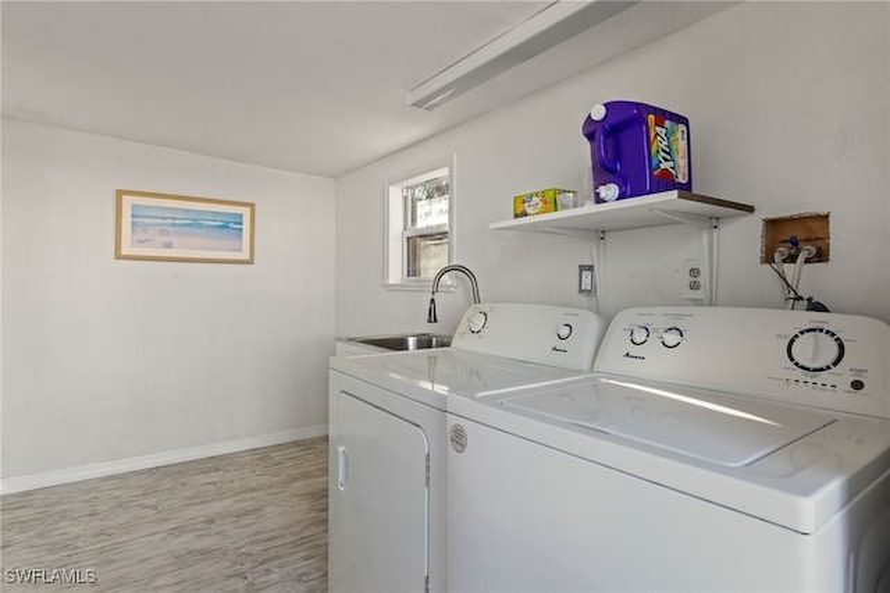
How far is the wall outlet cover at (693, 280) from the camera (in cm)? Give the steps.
Edges: (693, 259), (694, 300)
Real span ≈ 14.1 cm
Span in the image = √((694 − 693)² + (300 − 259)²) = 41 px
Focal length ≈ 460 px
Distance from the camera = focal length × real span ÷ span in the image = 460 × 14.1 ÷ 41 = 158.2 cm
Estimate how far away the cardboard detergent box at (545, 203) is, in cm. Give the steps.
Edges: (512, 206), (577, 195)
Real span ≈ 24.2 cm
Span in the image = √((577 − 512)² + (206 − 195)²) = 66 px
Distance from the camera = focal length × real span ÷ span in the image = 460 × 24.2 ÷ 66 = 168.7 cm
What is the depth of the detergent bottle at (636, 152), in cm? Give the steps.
Edges: (581, 133), (690, 133)
Real span ≈ 32.0 cm
Span in the image = 690 − 581 = 109 px
Distance from the camera = focal length × real span ÷ span in the image = 460 × 32.0 ÷ 109 = 135.0 cm
